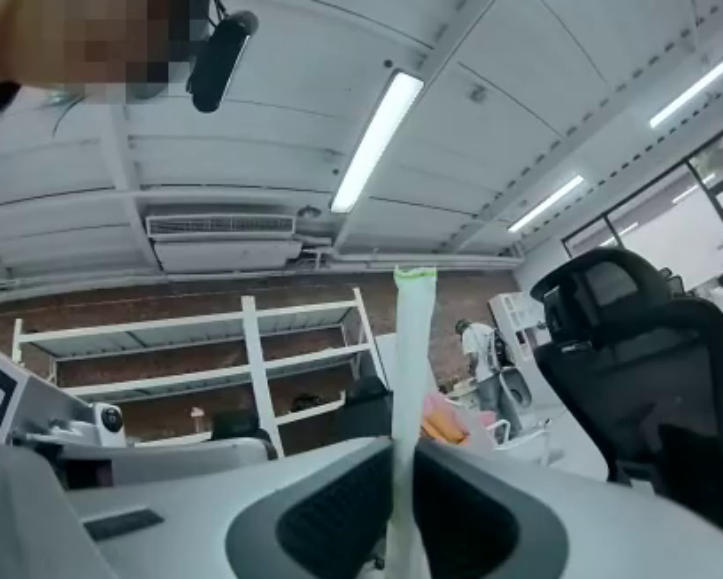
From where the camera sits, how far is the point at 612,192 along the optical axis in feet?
8.908

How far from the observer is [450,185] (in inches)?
103.43

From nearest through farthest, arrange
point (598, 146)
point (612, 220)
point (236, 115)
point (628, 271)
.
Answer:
point (628, 271)
point (236, 115)
point (598, 146)
point (612, 220)

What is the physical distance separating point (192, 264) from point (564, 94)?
3638mm

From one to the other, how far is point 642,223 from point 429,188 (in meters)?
3.119

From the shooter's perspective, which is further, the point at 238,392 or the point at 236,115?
the point at 238,392

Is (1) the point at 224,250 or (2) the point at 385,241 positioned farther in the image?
(2) the point at 385,241

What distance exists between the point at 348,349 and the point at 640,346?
79.79 inches

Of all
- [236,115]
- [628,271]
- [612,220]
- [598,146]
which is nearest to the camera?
[628,271]

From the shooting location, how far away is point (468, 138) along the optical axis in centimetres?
207.9

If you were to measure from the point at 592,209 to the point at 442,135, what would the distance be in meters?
2.931

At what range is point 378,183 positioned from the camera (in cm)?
243.3

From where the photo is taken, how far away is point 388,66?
1417 millimetres

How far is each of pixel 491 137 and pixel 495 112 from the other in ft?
0.896

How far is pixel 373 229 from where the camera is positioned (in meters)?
3.096

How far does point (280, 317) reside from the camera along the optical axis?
2.230m

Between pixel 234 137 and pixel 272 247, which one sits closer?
pixel 234 137

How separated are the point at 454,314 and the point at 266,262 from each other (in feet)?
8.041

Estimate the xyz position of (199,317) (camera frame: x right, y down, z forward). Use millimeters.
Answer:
(-1196, 197, 1882)

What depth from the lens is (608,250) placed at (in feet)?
1.155

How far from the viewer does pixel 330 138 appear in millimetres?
1874

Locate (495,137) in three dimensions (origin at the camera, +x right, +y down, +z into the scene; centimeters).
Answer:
(117.2, -142.3, 208.2)

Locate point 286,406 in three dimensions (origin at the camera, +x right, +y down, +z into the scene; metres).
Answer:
(-0.701, 1.040, 2.312)
